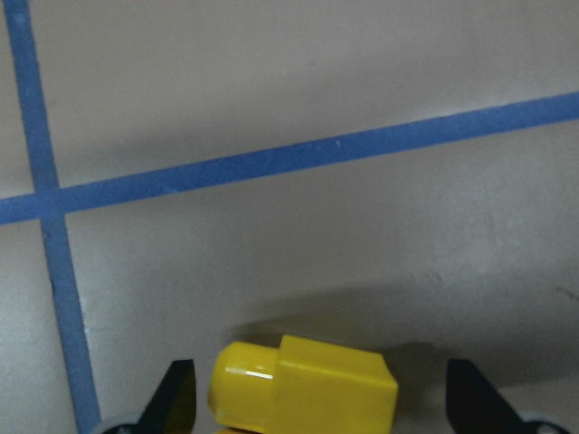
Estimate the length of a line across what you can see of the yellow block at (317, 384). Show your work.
Actual span ≈ 5.7 cm
Edge pixels: (211, 384), (396, 384)
Span in pixels = 396 - 211 = 185 px
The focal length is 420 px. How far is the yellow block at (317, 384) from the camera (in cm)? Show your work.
Distance from the camera = focal length × actual span / span in pixels = 420 × 5.7 / 185 = 12.9 cm
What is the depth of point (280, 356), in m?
0.130
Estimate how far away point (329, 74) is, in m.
0.158
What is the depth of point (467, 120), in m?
0.155
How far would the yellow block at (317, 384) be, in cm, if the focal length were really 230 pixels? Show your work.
Distance from the camera = focal length × actual span / span in pixels = 230 × 5.7 / 185 = 7.1 cm
